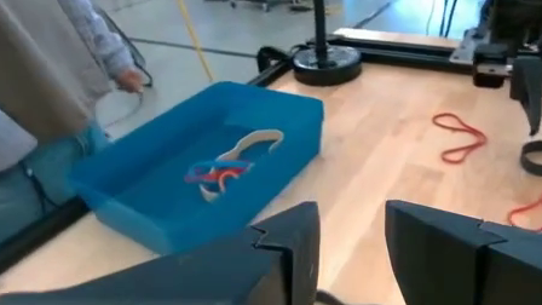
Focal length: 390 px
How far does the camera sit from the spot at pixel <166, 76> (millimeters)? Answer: Around 3187 mm
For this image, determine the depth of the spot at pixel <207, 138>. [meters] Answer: Around 0.577 m
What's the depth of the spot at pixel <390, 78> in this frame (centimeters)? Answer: Around 66.5 cm
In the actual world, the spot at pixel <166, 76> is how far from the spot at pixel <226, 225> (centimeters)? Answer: Around 298.0 cm
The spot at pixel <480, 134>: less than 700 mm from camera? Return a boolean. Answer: True
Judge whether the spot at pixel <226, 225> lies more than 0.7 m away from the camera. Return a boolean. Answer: False
